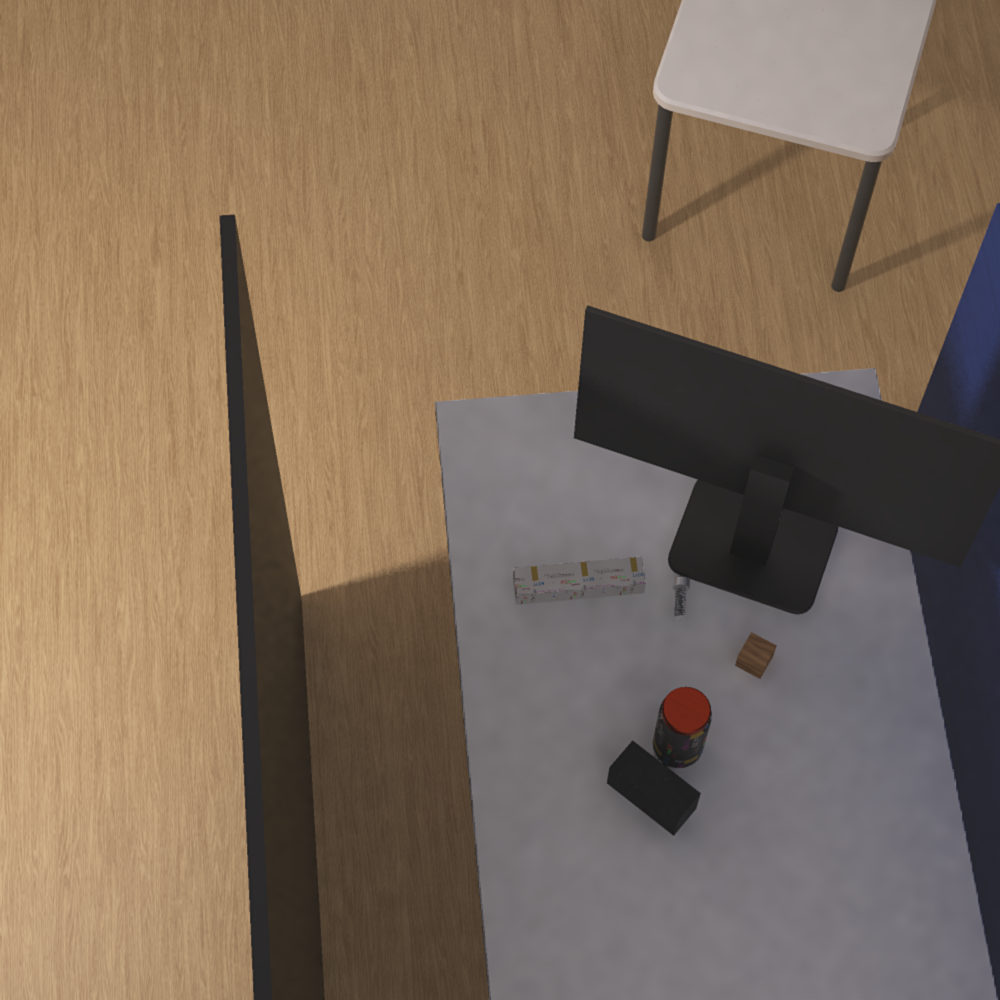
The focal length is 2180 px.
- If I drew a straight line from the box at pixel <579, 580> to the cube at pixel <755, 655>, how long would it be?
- 27 cm
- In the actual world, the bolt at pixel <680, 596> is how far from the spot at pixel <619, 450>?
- 23 cm
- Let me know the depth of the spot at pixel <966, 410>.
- 319 cm
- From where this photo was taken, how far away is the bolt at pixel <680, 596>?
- 313 cm
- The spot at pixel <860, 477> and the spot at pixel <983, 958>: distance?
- 67 cm
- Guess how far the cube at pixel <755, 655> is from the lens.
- 307 cm
